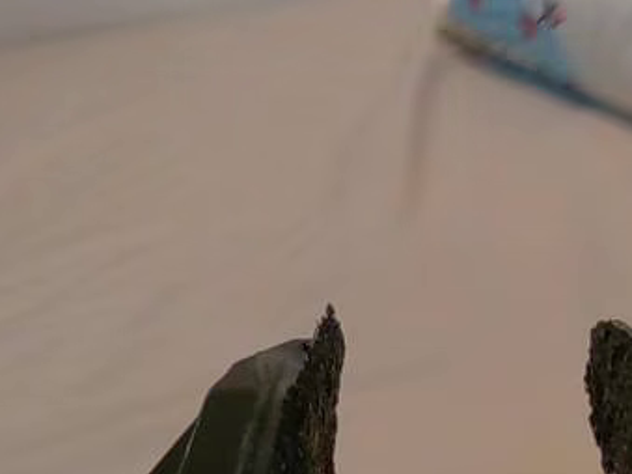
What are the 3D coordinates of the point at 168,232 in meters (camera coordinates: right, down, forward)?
(-0.078, -0.002, 0.416)

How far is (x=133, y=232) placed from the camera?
426 mm

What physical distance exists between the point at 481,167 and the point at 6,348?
24.5cm

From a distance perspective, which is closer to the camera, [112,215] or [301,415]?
[301,415]

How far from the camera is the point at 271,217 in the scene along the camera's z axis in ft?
1.326

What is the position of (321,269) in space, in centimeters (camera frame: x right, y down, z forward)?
(0.3, 1.5, 34.5)

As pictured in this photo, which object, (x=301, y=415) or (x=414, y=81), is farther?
(x=414, y=81)

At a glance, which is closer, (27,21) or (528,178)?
(528,178)

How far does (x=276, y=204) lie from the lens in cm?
41.7

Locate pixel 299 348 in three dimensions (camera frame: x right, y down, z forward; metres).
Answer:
(-0.002, 0.013, 0.090)

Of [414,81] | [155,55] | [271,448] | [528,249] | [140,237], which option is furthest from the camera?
[155,55]

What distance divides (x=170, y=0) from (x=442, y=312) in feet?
2.350

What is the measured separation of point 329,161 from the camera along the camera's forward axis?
0.451 m

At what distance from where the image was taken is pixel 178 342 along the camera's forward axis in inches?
12.54

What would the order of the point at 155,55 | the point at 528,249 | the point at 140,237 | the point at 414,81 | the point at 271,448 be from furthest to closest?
the point at 155,55 → the point at 414,81 → the point at 140,237 → the point at 528,249 → the point at 271,448

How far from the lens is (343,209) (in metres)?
0.392

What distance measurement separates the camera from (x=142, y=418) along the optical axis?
0.920ft

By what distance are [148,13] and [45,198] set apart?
48.2cm

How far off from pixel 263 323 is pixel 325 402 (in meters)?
0.221

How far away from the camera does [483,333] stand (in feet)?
0.899

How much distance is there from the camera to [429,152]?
1.412 ft

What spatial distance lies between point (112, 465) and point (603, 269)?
0.198 meters

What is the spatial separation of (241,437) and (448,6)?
515 millimetres
